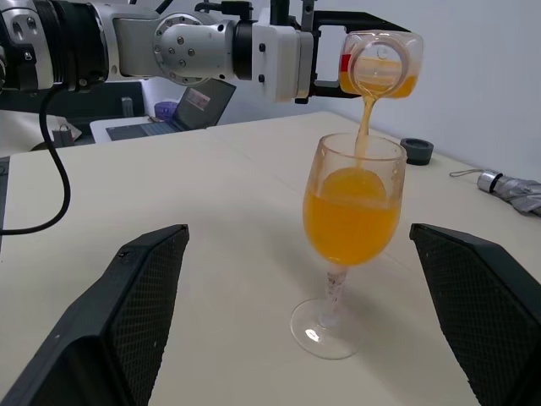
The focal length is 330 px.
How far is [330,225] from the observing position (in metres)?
0.24

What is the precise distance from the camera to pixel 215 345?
0.28 metres

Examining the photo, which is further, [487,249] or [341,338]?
[341,338]

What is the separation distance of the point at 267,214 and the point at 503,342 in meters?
0.40

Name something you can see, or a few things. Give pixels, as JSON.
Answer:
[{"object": "glass", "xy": [352, 228]}]

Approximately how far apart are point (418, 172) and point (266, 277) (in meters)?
0.41

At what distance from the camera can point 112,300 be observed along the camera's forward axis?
0.06 meters

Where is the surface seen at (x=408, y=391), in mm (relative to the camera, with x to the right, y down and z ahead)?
(110, 143, 252)

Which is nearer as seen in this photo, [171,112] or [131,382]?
[131,382]

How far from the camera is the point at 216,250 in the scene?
1.284 ft

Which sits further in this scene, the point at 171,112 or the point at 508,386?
the point at 171,112

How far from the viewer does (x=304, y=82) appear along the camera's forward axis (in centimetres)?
24.6

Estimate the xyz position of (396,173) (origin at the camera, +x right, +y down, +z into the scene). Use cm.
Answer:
(9.1, -2.1, 22.8)

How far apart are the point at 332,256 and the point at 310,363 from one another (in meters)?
0.09

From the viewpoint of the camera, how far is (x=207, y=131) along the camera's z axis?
0.78 m

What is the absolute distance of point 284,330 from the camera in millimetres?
298

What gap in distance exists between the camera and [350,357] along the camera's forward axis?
27.6 centimetres

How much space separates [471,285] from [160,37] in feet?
0.95
